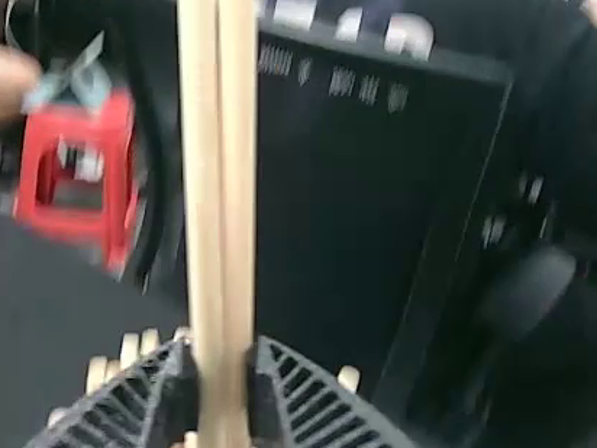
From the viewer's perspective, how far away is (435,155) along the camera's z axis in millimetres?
566

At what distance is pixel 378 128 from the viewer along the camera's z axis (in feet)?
1.877

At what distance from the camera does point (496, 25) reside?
606 mm

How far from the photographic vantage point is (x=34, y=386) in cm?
39.9

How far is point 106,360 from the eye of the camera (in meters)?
0.432

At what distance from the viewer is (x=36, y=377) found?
1.335ft

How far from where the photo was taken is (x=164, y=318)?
19.09 inches

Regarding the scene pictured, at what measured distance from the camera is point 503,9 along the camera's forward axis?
608 mm
